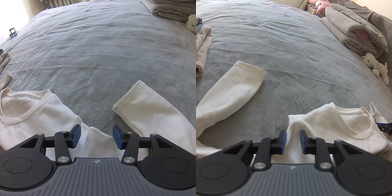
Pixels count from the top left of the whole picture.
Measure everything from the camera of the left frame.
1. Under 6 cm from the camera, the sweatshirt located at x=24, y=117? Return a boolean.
False
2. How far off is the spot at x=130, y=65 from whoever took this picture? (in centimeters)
Around 25.7 cm.
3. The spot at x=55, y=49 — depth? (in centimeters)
Around 36.9 cm.
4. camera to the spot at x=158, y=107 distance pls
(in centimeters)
Around 17.1 cm.
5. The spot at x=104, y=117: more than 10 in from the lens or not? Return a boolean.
False
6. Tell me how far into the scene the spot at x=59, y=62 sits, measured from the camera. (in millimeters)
Around 310 mm.
